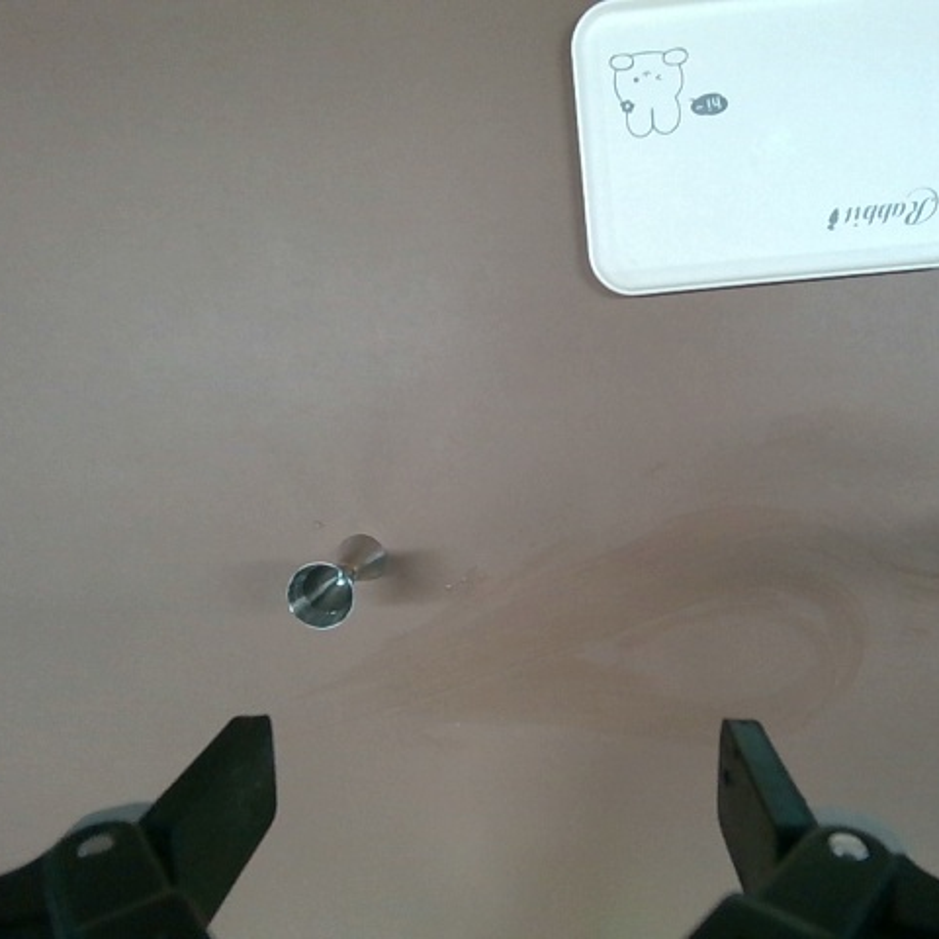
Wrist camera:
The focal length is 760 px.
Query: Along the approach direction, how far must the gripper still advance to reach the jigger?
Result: 363 mm
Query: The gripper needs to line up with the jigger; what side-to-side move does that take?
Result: left by 149 mm
